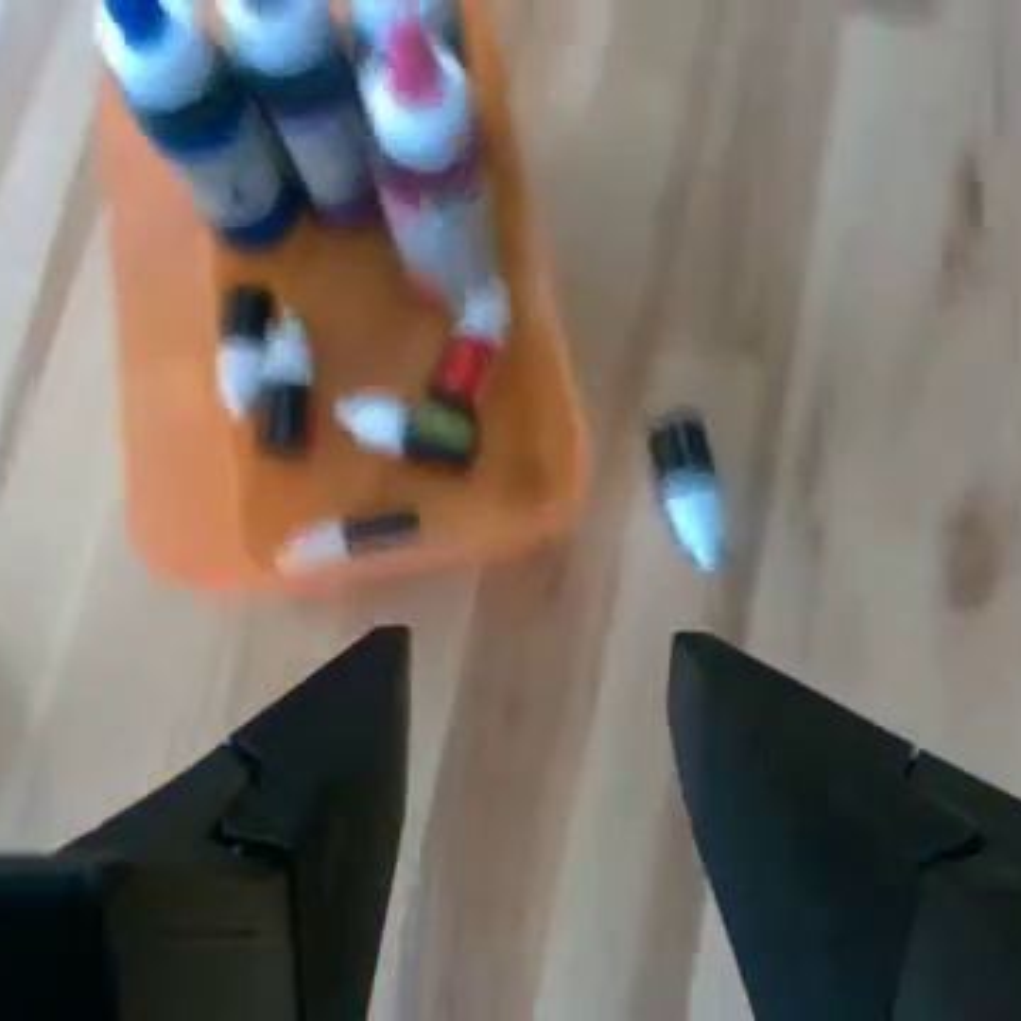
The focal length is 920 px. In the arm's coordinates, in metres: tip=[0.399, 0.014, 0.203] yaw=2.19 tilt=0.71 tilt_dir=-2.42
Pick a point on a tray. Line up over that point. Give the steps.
Tray: at (330, 435)
Where the gripper would land: (564, 791)
Offset right in the picture ≈ -0.077 m
Offset up in the picture ≈ 0.121 m
Picture right, in the arm's axes = (cos(yaw), sin(yaw)) = (cos(2.19), sin(2.19)) = (-0.580, 0.814)
Picture up, in the arm's axes = (-sin(yaw), cos(yaw)) = (-0.814, -0.580)
Move = offset right * picture right + offset up * picture up = -0.077 * (-0.580, 0.814) + 0.121 * (-0.814, -0.580) = (-0.054, -0.133) m
Goal = tip + move = (0.399, 0.014) + (-0.054, -0.133) = (0.345, -0.119) m
Length of the move = sqrt((-0.054)^2 + (-0.133)^2) = 0.144 m
Lined up to begin with (within 0.02 m)? 0.144 >= 0.02, so no
